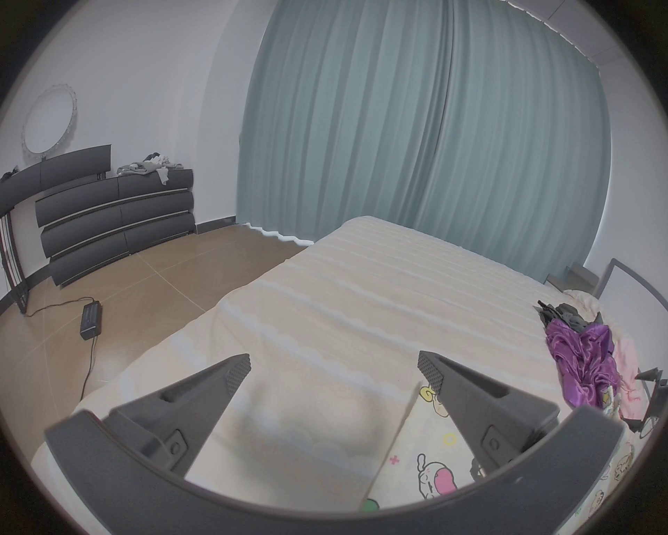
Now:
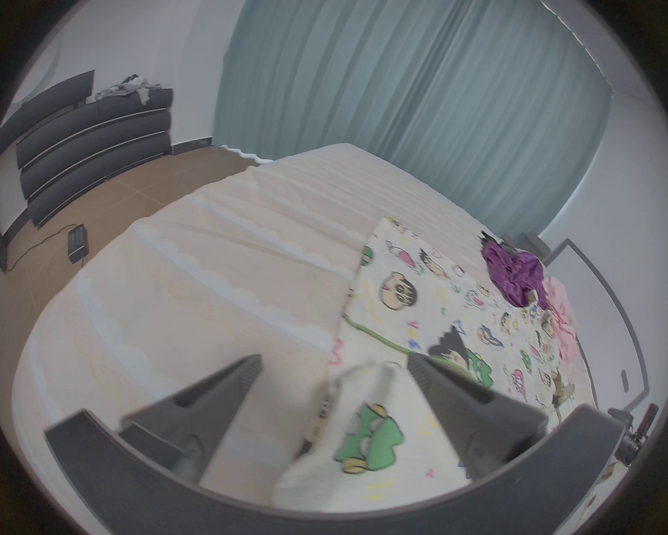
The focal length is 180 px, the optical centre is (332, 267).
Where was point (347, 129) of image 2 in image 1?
[365, 199]
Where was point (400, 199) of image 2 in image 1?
[440, 303]
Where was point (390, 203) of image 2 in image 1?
[427, 324]
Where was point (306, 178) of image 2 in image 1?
[296, 316]
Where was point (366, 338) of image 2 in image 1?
out of view
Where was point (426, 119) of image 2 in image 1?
[444, 173]
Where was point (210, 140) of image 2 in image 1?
[234, 219]
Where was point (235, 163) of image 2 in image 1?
[259, 241]
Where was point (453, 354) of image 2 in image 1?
out of view
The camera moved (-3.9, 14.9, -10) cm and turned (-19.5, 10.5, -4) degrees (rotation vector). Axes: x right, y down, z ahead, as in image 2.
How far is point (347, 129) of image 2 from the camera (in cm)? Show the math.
In image 1: (365, 199)
Lens distortion: too large to triangulate
Estimated depth ≈ 113.3 cm
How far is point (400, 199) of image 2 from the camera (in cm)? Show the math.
In image 1: (440, 303)
Lens distortion: too large to triangulate
Estimated depth ≈ 44.6 cm
